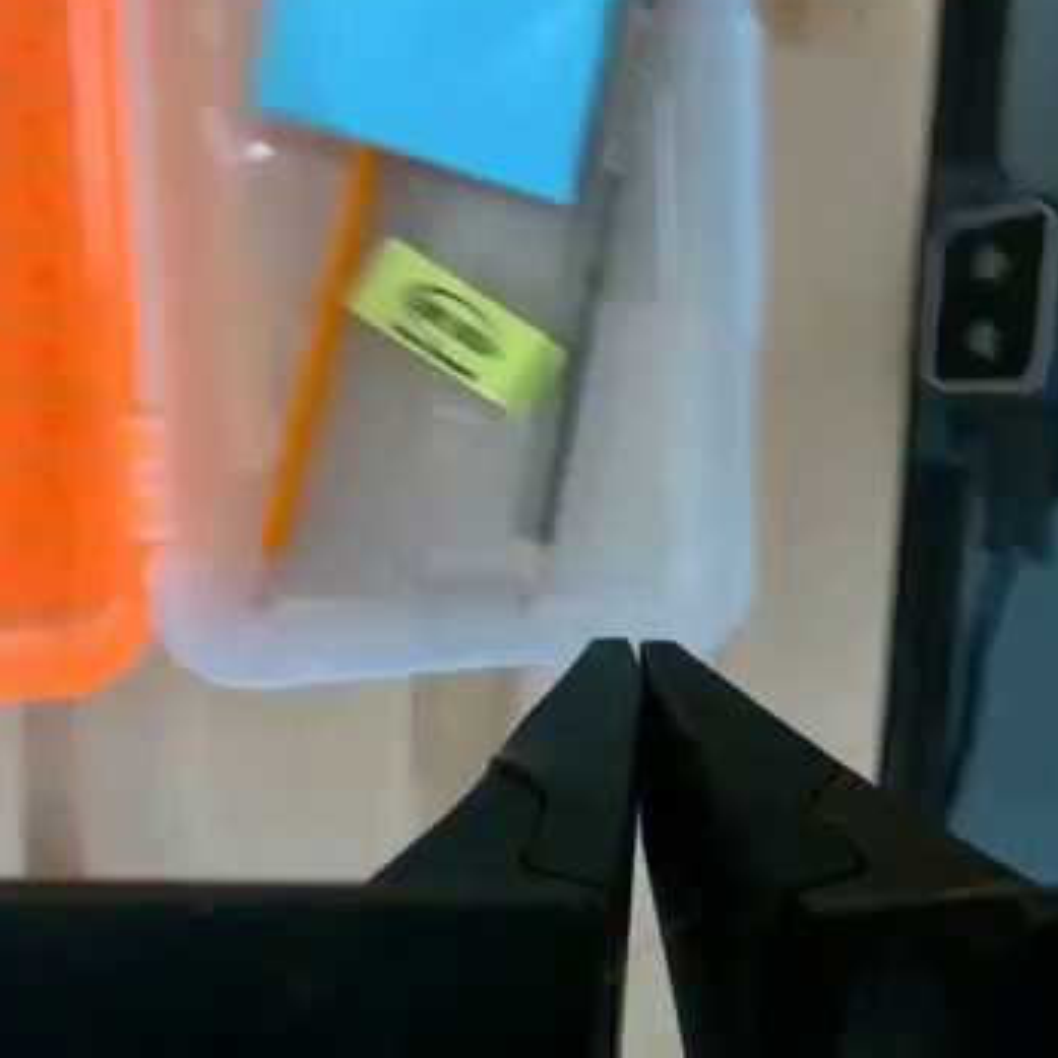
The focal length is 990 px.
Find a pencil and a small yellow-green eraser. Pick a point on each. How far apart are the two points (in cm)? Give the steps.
Pencil: at (361, 175), depth ~ 23.0 cm
Small yellow-green eraser: at (416, 300), depth ~ 23.2 cm
Offset in the image plane ~ 3.2 cm
Depth offset = 23.2 - 23.0 = 0.2 cm
Straight-line distance = sqrt(offset in the image plane**2 + depth offset**2) = sqrt(3.2**2 + 0.2**2) = 3.2 cm
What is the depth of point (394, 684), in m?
0.251
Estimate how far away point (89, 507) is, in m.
0.231
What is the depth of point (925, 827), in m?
0.066
